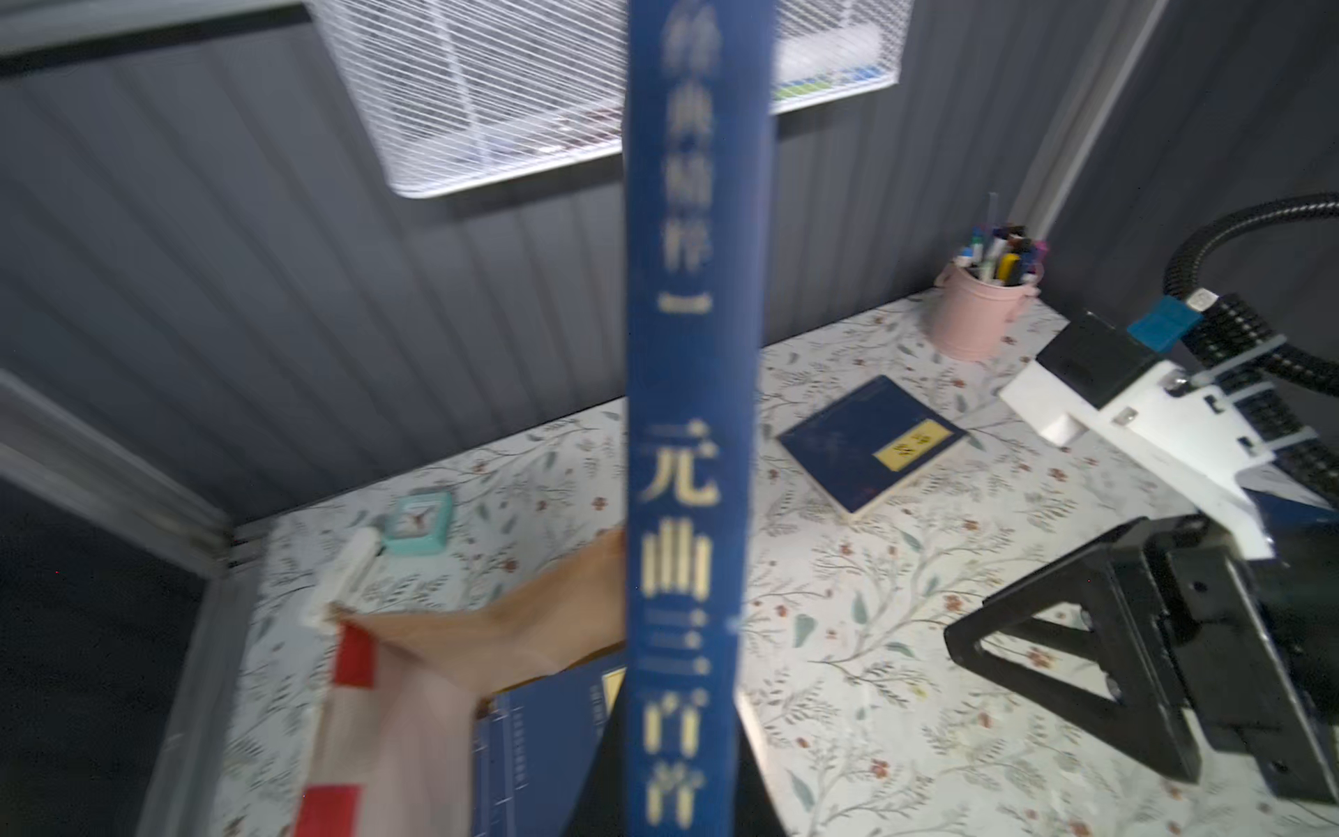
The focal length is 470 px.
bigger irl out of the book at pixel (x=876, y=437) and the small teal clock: the book
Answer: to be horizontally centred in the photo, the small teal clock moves right.
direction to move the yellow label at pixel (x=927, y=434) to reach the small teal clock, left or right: left
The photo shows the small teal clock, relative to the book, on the left.
